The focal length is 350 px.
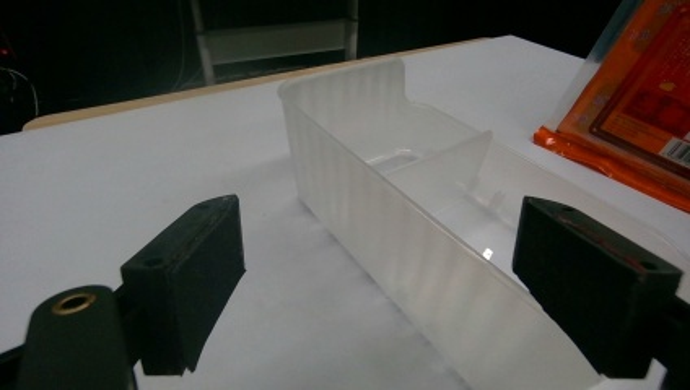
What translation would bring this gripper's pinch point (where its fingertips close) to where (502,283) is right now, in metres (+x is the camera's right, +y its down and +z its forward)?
(0.046, 0.024, 0.010)

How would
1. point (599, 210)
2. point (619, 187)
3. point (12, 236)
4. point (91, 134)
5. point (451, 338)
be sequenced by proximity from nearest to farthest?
point (451, 338) → point (599, 210) → point (12, 236) → point (619, 187) → point (91, 134)

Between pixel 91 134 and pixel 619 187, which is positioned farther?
pixel 91 134

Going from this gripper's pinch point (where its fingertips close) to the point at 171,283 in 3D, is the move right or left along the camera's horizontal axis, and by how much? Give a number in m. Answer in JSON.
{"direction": "left", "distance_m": 0.040}

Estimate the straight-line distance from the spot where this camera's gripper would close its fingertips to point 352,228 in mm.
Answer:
108

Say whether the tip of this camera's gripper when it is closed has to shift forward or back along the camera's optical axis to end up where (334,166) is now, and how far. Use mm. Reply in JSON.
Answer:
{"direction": "forward", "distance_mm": 90}

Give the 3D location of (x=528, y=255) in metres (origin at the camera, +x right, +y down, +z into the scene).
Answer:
(0.048, 0.016, 0.093)

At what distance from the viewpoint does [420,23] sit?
182.8 cm

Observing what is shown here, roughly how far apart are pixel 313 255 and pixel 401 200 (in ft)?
0.36

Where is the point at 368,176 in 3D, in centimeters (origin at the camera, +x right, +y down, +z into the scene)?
(1.1, -0.9, 17.3)

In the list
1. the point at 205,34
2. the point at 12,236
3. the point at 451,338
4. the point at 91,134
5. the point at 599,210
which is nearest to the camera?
the point at 451,338

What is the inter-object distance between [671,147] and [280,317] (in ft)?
1.17

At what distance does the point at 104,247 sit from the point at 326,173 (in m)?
0.17

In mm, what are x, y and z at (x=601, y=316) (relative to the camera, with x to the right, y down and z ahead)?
(52, 24, 71)

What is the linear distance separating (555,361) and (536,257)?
0.188ft

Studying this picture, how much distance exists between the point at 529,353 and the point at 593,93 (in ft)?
1.02

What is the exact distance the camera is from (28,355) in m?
0.05

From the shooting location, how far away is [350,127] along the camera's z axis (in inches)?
11.82

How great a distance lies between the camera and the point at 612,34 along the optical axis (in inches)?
12.37

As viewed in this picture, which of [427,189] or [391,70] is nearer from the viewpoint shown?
[427,189]

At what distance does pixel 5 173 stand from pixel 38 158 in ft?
0.09

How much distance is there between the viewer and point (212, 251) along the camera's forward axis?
0.255 feet

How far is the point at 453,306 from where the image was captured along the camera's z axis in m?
0.16

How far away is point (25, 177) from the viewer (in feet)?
0.98

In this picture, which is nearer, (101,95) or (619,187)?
(619,187)

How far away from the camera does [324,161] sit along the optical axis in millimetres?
213

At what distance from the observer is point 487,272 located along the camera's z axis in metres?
0.13
